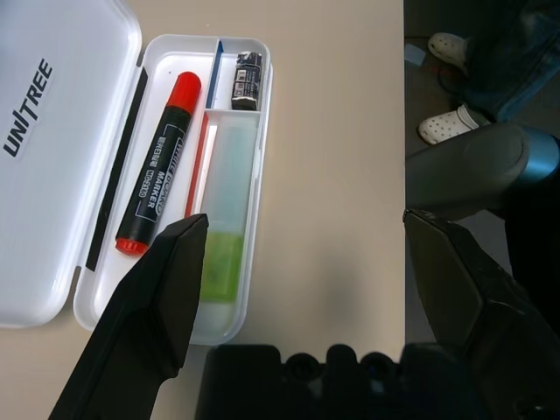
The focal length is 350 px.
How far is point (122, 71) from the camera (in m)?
0.225
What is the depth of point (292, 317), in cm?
18.5
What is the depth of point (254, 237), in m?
0.199
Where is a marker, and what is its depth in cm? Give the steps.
Location: (162, 167)
Opposite edges: (145, 158), (176, 170)
Size in the image = √((176 - 145)² + (170 - 158)²) = 33 px
Actual size ≈ 1.9 cm
Distance = focal length · actual size / size in the image = 350 · 1.9 / 33 = 20.2 cm
